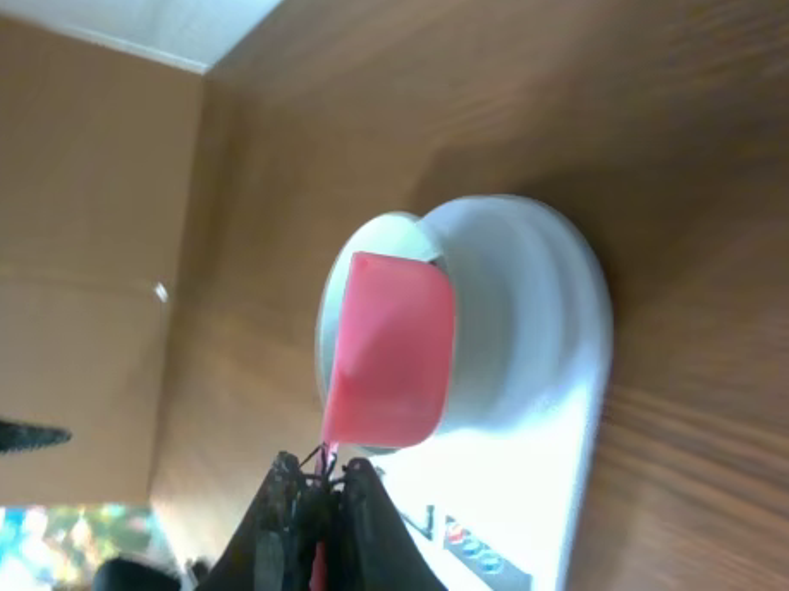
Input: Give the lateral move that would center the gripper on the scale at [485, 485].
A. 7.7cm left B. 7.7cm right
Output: B
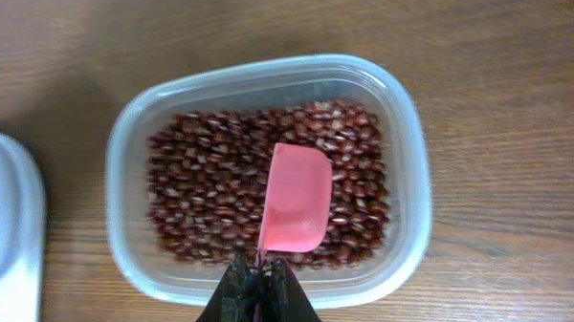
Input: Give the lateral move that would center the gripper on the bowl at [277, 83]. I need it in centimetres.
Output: 0.6cm right.
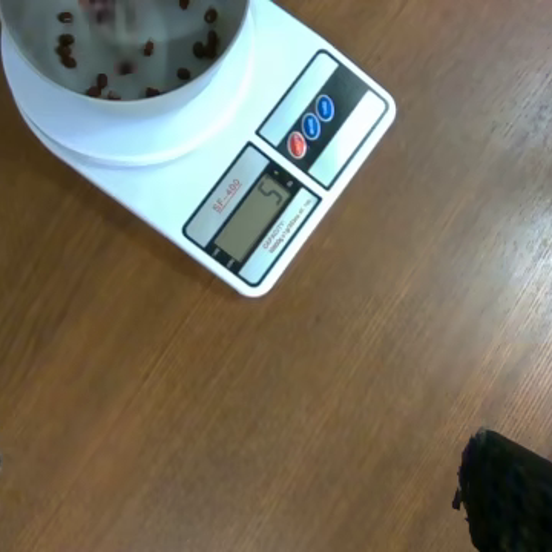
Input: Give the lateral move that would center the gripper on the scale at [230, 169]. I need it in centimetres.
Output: 0.3cm left.
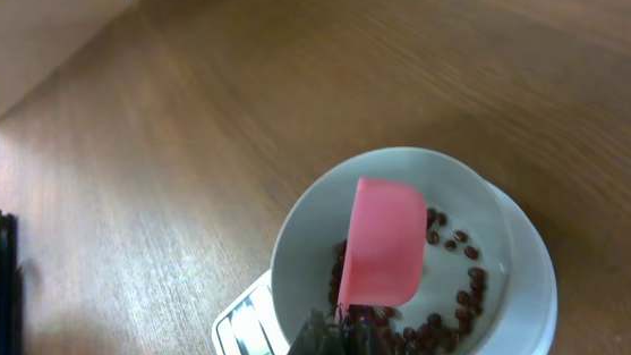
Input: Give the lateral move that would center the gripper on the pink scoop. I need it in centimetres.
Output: 1.1cm right.
